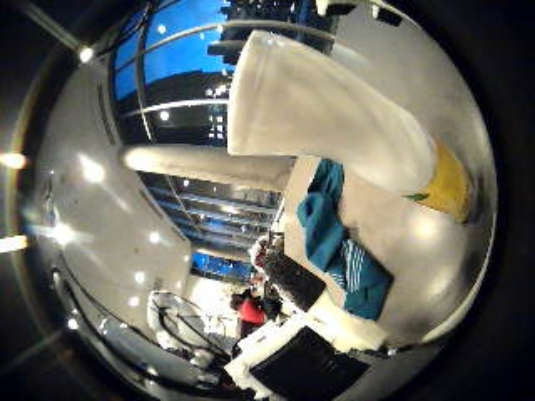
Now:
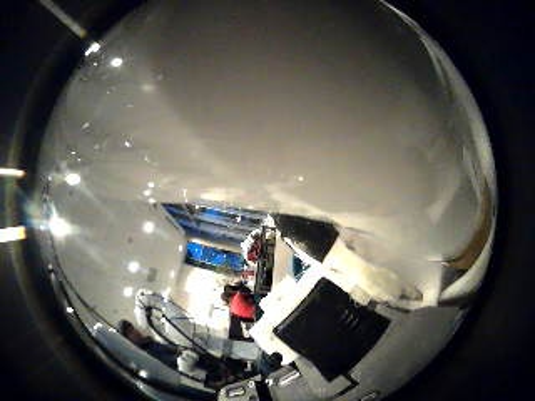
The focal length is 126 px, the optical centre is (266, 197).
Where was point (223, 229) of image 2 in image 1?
[228, 239]
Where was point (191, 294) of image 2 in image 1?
[197, 305]
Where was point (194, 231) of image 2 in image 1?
[200, 241]
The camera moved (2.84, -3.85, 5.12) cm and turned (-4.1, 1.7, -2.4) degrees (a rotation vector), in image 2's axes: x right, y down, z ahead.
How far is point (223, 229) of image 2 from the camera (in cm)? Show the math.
Same point in image 1: (228, 239)
Lens distortion: small
With the camera's turn undone = (228, 239) rotated by (4.1, -1.7, 2.4) degrees = (223, 228)
Shift in y = 228 - 229 = -1 px, too small to triangulate
Estimated depth ≈ 550.0 cm
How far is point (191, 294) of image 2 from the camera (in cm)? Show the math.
Same point in image 1: (197, 305)
Lens distortion: too large to triangulate
Estimated depth ≈ 428.5 cm
